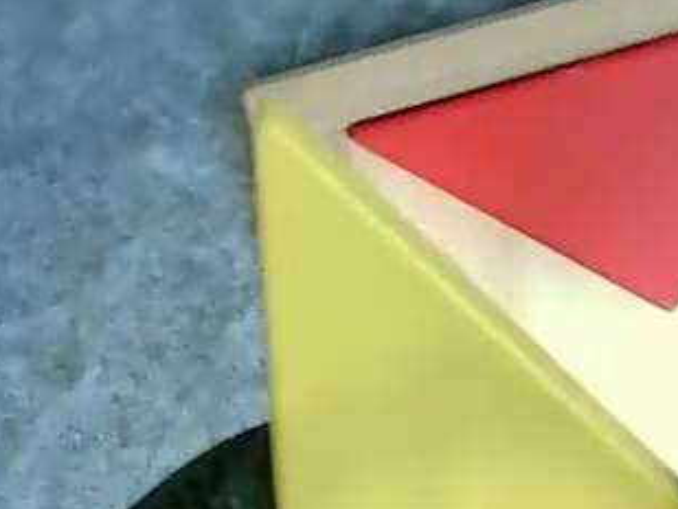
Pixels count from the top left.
which one closer to camera, the surface at (x=591, y=257) or the yellow triangle seen at (x=417, y=496)? Answer in JSON.
Answer:
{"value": "yellow triangle seen at (x=417, y=496)"}
How far is the surface at (x=529, y=406) from where the picture was taken in mm? Answer in JSON.
Answer:
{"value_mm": 105}
What depth would a depth sensor at the camera report for the red triangle seen at (x=637, y=167) in mm? Answer in JSON.
Answer:
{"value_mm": 167}
Camera distance of the surface at (x=606, y=200) in mm? Answer in JSON.
Answer:
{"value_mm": 169}
closest to cam between the surface at (x=115, y=115) and the surface at (x=382, y=492)? Answer in JSON.
Answer:
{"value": "surface at (x=382, y=492)"}
If you measured straight from the yellow triangle seen at (x=417, y=496) to the red triangle seen at (x=637, y=167) with a ruler, what would you get in mm? Answer in JSON.
Answer:
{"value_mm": 82}
